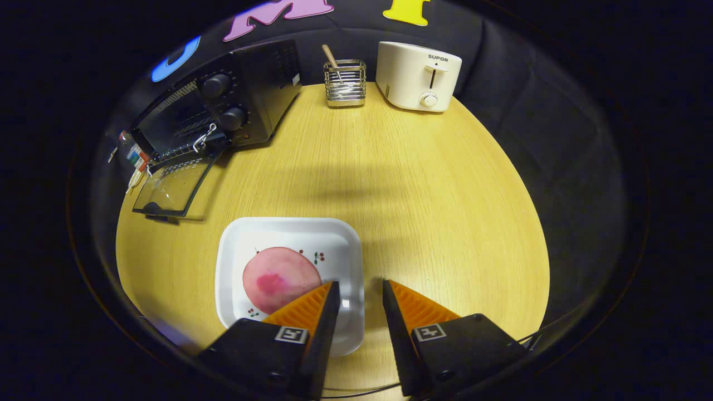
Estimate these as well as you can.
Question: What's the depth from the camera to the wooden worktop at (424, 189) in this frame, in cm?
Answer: The wooden worktop at (424, 189) has a depth from the camera of 21.1 cm.

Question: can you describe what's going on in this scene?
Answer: a gripper with black and orange fingers is reaching over a wood-grain table, near a white plate with a pink item on it. towards the back there's a black toaster oven with its door open, a metal wire holder and a cream toaster. dark fabric hangs behind them with some colourful letters on it.

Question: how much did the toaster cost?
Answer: i can't tell what the toaster cost from a photo.

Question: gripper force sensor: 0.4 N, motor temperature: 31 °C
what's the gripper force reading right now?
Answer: the gripper force sensor reads 0.4 N.

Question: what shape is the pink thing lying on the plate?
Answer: roughly round, a bit oval

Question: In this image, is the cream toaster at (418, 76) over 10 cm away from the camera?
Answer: Yep.

